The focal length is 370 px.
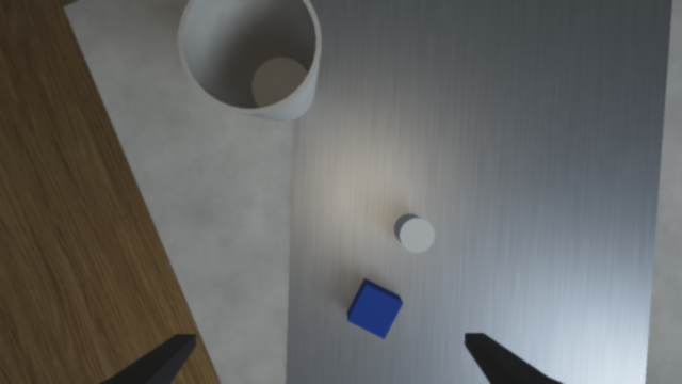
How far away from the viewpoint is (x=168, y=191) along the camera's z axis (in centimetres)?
32.8

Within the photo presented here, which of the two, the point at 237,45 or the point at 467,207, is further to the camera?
the point at 467,207

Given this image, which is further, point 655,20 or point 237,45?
point 655,20

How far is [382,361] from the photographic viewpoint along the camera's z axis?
33.3 centimetres

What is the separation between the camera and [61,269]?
1.25 m

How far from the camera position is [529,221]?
32.7 cm

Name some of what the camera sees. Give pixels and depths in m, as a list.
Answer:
- block (374, 308): 0.310 m
- cup (253, 54): 0.296 m
- cylinder (413, 233): 0.294 m

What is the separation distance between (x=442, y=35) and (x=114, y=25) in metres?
0.29

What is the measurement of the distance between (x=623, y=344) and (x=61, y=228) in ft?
4.95

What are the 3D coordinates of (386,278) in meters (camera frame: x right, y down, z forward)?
(0.040, 0.078, 0.329)

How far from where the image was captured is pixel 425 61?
32.1 cm

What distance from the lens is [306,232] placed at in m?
0.33

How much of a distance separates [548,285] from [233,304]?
0.28 m

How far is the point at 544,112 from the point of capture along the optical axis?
322mm

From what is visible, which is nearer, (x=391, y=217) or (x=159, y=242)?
(x=391, y=217)

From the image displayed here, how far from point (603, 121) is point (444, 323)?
8.90 inches

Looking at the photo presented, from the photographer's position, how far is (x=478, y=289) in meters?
0.33

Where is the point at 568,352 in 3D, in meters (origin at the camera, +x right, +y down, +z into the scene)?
(0.204, 0.144, 0.331)
